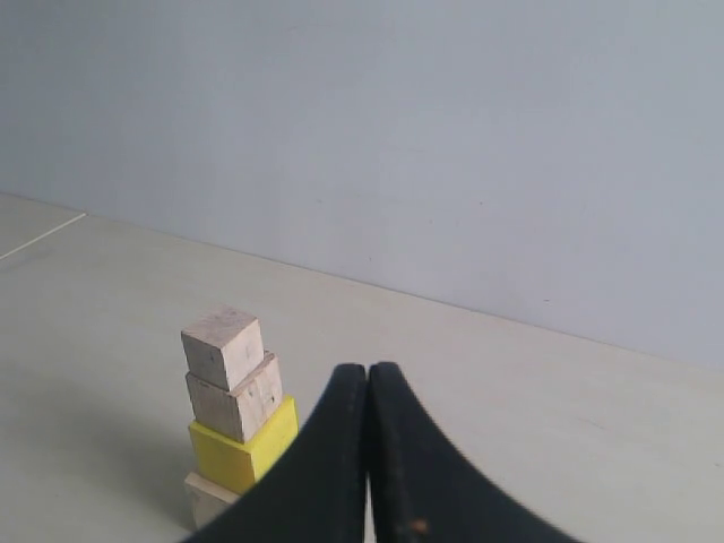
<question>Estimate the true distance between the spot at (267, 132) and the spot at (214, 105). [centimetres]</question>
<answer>9.5 centimetres</answer>
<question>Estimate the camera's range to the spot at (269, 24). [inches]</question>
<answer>28.0 inches</answer>
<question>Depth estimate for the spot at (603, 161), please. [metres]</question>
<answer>0.604 metres</answer>
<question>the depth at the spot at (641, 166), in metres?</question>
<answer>0.588 metres</answer>
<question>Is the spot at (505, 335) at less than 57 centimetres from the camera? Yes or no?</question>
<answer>no</answer>
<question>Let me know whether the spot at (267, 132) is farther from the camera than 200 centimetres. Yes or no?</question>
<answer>no</answer>
